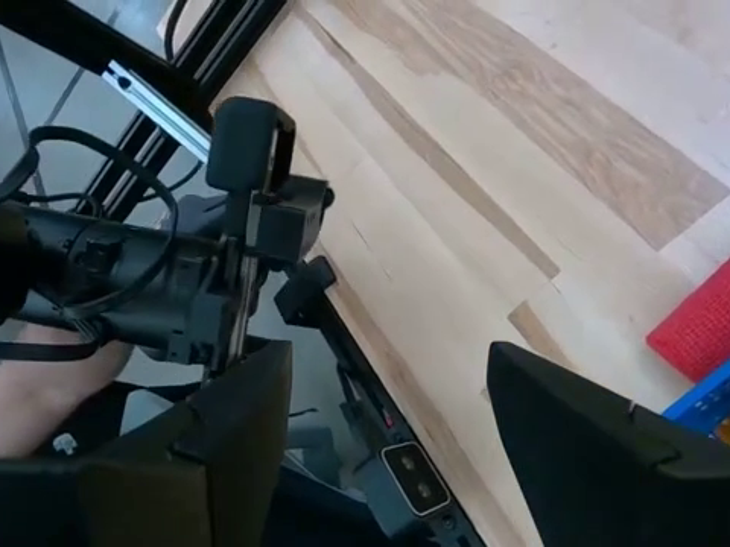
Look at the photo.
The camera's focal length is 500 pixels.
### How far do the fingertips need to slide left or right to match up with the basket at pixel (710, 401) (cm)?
15.2 centimeters to the right

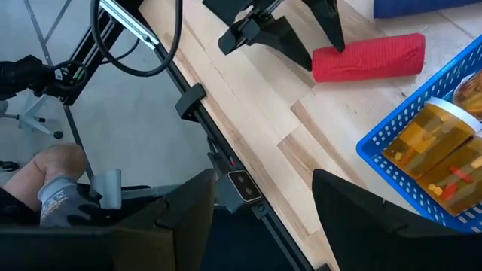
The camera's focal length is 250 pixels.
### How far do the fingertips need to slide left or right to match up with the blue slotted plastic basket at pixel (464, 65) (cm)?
18.1 centimeters to the right

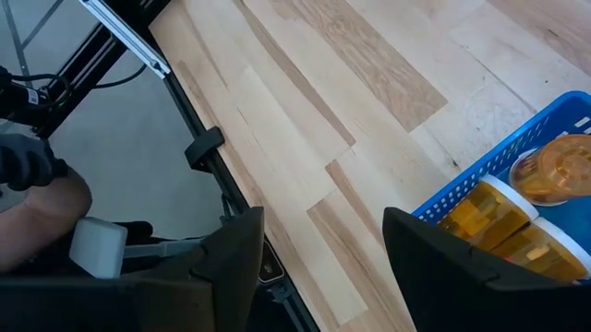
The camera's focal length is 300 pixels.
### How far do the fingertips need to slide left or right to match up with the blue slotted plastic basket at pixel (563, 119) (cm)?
18.2 centimeters to the right

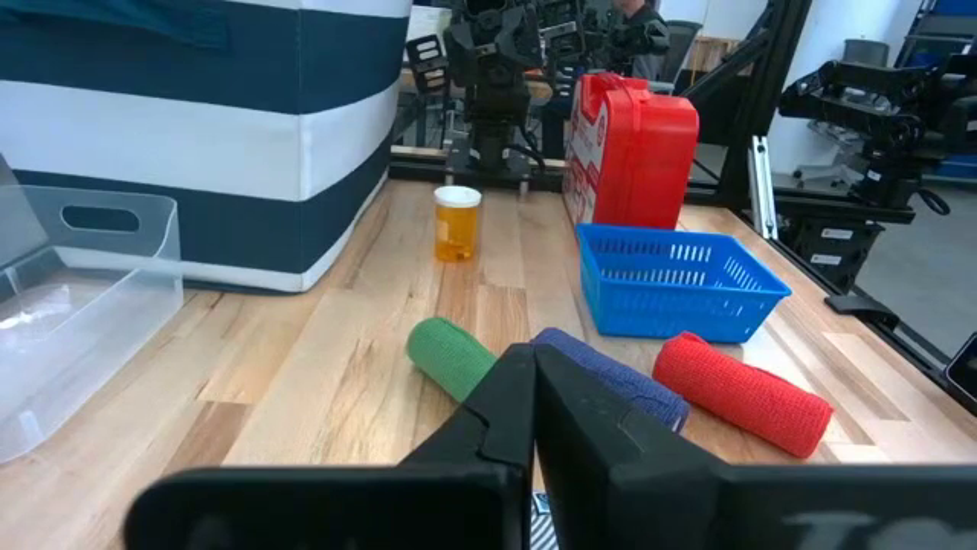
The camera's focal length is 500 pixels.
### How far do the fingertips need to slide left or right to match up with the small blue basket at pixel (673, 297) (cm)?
12.6 centimeters to the right

